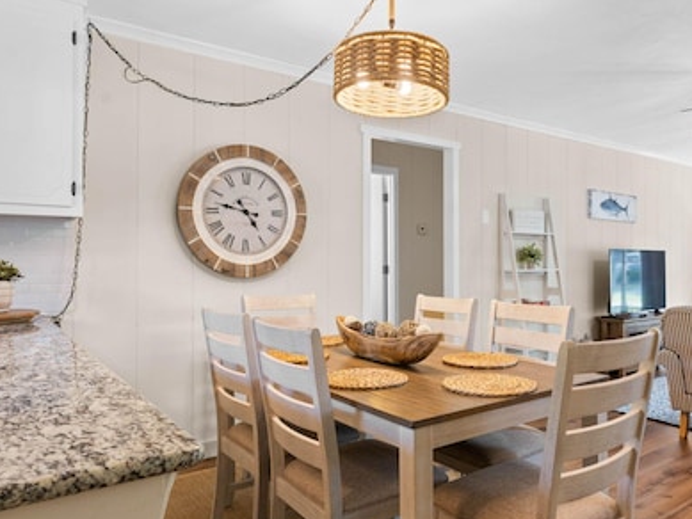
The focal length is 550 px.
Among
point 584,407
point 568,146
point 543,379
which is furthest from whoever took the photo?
point 568,146

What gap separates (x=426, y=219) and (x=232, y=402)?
11.5 feet

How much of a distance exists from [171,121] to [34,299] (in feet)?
3.85

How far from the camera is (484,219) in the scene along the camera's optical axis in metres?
4.60

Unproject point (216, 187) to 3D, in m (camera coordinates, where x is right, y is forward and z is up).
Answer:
(-0.74, 3.32, 0.42)

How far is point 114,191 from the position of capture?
308 centimetres

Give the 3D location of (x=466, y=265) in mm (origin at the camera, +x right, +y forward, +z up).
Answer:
(1017, 4484, -53)

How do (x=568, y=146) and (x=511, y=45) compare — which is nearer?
(x=511, y=45)

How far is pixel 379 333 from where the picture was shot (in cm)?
208

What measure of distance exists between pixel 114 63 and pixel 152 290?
1.23 meters

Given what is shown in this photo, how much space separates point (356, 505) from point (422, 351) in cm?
58

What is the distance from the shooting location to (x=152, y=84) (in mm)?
3175

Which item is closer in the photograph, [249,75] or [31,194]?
[31,194]

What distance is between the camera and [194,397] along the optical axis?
3285mm

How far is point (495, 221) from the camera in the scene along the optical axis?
15.3ft

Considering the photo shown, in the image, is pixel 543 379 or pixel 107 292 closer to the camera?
pixel 543 379

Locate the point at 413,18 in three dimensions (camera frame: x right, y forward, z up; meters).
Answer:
(0.36, 2.84, 1.25)

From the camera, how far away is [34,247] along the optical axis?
9.49 ft

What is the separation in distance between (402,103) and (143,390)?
6.84 feet

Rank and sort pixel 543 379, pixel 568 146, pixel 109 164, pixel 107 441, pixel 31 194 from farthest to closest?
pixel 568 146 → pixel 109 164 → pixel 31 194 → pixel 543 379 → pixel 107 441

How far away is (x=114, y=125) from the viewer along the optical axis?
3077mm

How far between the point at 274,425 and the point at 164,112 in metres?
2.09

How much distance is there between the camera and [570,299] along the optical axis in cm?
522
